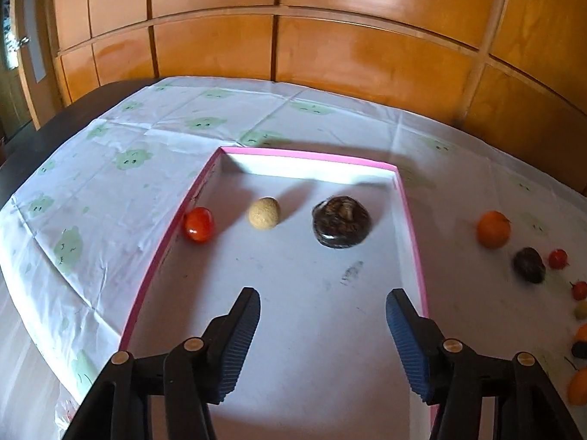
[request] If I'm looking into the lens and want the red fruit @ (198, 224) moved next to the dark round fruit @ (341, 222), do I move it to my left or right?
[reply] Left
[request] If a marble started at the red fruit @ (198, 224) and rolled straight toward the left edge of the photo, would it cross the photo's centre line?
[reply] No
